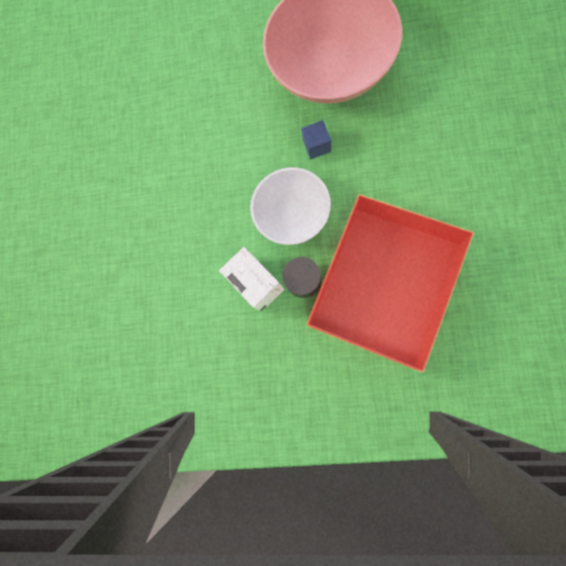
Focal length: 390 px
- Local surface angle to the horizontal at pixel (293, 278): 0 degrees
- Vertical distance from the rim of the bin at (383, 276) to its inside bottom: 2.0 in
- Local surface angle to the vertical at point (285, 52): 51 degrees
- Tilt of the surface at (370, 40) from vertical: 58 degrees
